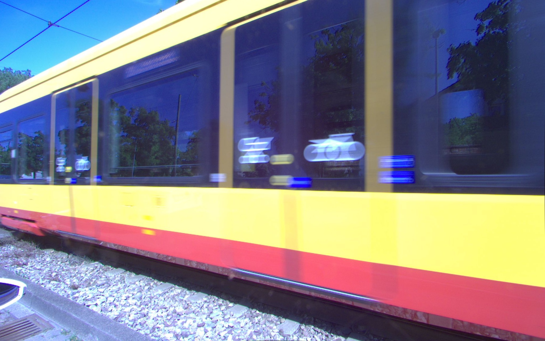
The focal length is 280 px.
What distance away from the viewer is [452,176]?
1938 mm

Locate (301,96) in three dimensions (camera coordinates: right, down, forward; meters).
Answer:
(0.25, -0.67, 2.45)

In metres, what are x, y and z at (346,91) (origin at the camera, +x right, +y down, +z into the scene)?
(0.58, -0.64, 2.19)

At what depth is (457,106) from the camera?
1.94 m

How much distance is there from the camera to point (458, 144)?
1878 millimetres

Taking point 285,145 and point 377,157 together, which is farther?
point 285,145

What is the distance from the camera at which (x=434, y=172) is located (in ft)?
6.57

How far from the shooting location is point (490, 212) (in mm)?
1796

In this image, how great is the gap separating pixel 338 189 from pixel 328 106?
2883mm

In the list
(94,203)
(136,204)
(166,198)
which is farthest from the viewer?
(94,203)

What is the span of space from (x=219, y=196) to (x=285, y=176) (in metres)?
0.79

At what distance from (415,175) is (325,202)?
695mm

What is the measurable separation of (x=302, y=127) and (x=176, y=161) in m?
1.56

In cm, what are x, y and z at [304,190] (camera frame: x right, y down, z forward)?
(27, 12, 234)

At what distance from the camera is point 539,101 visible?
169cm

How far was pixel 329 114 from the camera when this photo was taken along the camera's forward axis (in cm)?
402

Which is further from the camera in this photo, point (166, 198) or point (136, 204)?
point (136, 204)

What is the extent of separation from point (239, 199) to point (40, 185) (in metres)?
4.72

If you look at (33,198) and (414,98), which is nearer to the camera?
(414,98)

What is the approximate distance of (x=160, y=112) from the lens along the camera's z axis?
11.3ft

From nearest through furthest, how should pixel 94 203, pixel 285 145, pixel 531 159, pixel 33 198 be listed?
pixel 531 159
pixel 285 145
pixel 94 203
pixel 33 198

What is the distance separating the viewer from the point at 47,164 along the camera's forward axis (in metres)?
4.90

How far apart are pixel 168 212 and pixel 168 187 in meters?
0.28
